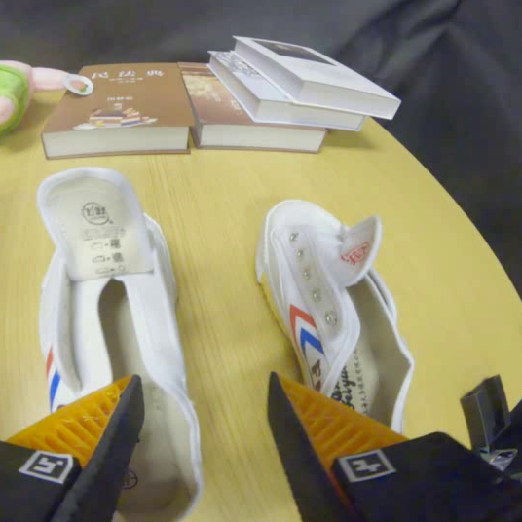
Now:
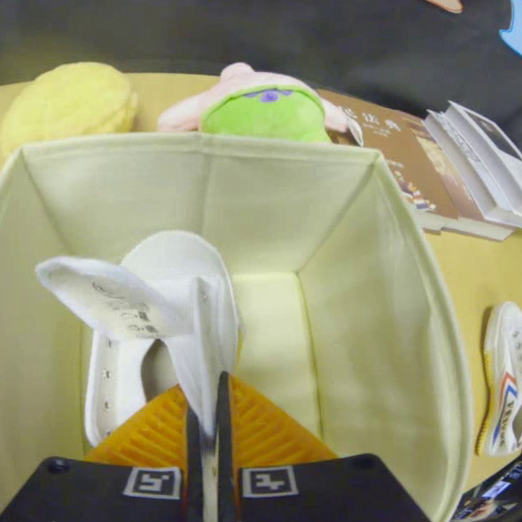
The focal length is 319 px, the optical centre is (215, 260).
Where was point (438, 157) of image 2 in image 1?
[205, 84]
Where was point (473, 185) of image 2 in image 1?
[241, 94]
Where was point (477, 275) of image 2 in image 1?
[259, 190]
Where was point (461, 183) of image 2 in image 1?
[227, 98]
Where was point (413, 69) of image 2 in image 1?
[215, 27]
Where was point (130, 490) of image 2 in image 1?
on the gripper
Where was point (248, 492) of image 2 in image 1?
on the gripper
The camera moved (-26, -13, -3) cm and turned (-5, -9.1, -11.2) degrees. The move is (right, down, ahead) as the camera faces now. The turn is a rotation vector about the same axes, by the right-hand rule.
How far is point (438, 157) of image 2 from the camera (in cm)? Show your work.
Match in image 1: (205, 84)
Lens distortion: too large to triangulate
Depth by eye ≈ 40.9 cm
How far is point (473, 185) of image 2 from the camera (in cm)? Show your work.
Match in image 1: (241, 94)
Lens distortion: too large to triangulate
Depth by eye ≈ 36.5 cm
